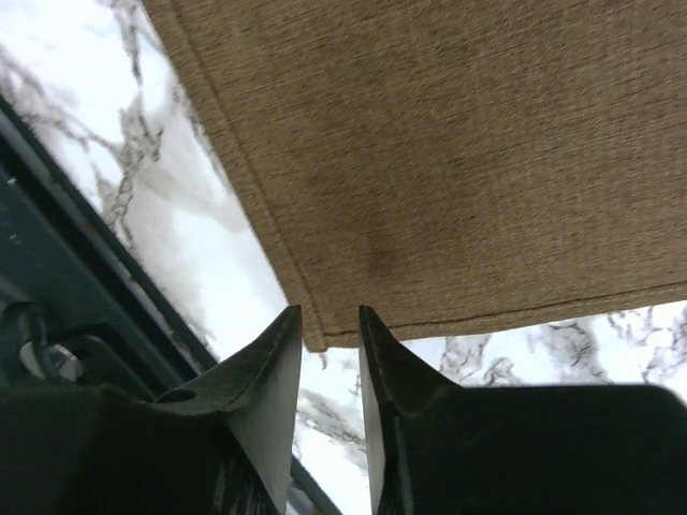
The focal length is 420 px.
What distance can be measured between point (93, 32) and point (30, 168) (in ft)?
0.203

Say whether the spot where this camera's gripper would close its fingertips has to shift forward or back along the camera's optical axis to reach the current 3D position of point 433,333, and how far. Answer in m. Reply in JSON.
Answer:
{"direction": "forward", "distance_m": 0.028}

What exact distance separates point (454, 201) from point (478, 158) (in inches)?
0.65

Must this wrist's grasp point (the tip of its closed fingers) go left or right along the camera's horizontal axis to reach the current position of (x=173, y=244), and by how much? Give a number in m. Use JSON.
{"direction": "left", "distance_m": 0.063}

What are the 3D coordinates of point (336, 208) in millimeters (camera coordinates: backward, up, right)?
(-150, 18, -4)

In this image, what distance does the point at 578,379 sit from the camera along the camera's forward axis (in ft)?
0.605

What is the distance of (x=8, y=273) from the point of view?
18.5 centimetres

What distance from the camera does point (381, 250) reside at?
158 mm

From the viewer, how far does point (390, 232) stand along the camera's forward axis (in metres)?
0.153

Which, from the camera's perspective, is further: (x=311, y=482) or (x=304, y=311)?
(x=311, y=482)

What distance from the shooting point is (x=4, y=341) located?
191 millimetres

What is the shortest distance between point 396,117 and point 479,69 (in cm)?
2.7

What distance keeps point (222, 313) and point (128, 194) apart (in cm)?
6.2

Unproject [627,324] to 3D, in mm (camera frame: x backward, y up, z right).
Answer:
(-165, -26, 111)

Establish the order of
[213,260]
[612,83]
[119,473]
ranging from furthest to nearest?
1. [213,260]
2. [612,83]
3. [119,473]

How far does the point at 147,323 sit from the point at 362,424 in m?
0.118

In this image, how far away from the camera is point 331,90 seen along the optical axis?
0.418ft

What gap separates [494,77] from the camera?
0.121 metres

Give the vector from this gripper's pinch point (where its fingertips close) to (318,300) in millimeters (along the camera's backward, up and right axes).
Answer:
(-26, 3, -6)

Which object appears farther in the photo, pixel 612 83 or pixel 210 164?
pixel 210 164

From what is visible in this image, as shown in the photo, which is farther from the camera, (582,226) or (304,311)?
(304,311)

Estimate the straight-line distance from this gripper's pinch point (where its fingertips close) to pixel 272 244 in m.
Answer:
0.036

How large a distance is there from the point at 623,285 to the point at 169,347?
198 millimetres

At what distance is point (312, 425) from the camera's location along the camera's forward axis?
8.82 inches

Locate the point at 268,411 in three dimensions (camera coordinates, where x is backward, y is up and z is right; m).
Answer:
(-0.086, -0.031, -0.016)

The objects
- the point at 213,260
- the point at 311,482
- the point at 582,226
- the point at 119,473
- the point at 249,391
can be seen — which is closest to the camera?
the point at 119,473

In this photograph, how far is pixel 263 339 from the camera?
0.111m
